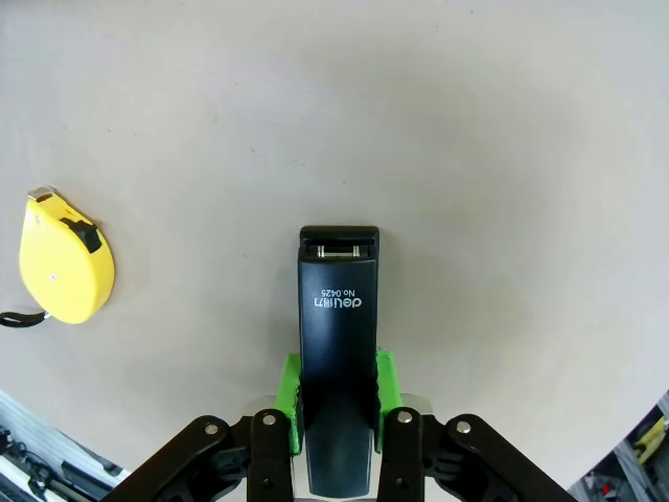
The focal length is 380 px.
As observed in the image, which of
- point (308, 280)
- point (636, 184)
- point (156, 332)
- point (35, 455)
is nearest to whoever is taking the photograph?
point (308, 280)

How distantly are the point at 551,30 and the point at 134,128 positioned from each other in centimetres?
18.1

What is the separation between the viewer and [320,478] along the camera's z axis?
134 millimetres

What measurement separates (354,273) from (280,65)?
3.33 inches

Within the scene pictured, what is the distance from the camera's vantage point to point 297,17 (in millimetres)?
123

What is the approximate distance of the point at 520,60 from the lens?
0.123m

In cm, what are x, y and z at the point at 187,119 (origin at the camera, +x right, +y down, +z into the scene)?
(-6.1, -5.9, 14.2)

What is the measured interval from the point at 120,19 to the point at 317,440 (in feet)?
0.632

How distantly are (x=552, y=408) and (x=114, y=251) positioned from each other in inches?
10.34

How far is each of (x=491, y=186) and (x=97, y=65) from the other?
182 millimetres

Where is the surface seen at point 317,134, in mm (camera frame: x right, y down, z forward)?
(-7, -50, 142)

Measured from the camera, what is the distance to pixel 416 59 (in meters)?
0.127

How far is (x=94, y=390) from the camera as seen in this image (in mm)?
216

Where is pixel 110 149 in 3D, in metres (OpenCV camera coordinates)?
(-0.103, -0.052, 0.148)

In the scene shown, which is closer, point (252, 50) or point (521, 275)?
point (252, 50)

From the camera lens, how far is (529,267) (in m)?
0.159

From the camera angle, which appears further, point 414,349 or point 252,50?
point 414,349

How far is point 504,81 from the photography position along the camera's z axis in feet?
0.417

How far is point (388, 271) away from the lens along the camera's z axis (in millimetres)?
164

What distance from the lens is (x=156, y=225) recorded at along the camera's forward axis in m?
0.162

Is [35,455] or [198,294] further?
[35,455]

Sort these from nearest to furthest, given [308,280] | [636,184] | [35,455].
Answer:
[308,280] → [636,184] → [35,455]

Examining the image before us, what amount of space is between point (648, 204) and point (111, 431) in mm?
372
